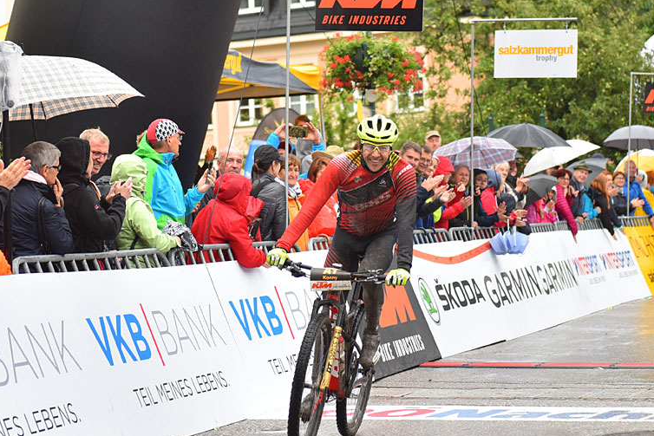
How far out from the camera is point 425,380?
11273 mm

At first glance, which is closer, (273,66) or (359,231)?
(359,231)

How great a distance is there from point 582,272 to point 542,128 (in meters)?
4.11

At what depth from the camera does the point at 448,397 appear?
33.1ft

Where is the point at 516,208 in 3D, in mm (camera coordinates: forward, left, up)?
(16634, -2525, 127)

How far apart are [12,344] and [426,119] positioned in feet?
123

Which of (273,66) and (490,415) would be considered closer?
(490,415)

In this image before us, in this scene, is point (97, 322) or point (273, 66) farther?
point (273, 66)

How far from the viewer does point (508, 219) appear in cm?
1577

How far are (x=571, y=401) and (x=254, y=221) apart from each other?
3338 mm

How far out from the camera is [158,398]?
7.99 metres

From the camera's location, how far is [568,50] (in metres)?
19.2

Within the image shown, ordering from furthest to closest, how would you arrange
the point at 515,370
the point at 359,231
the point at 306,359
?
the point at 515,370 → the point at 359,231 → the point at 306,359

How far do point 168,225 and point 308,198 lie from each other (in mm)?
1424

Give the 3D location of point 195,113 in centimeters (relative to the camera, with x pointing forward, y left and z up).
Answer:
(1293, 136, 108)

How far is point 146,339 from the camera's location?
8.06 metres

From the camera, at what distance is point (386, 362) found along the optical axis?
11564mm

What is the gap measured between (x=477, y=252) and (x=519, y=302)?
1.16 metres

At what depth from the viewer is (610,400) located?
9.65 meters

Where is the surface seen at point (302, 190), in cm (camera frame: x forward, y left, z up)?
(1284, 25, 29)

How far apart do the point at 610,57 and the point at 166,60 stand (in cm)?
2395

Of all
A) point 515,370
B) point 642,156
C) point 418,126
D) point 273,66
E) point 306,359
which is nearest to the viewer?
point 306,359

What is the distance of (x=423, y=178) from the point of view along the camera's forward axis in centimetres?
1402
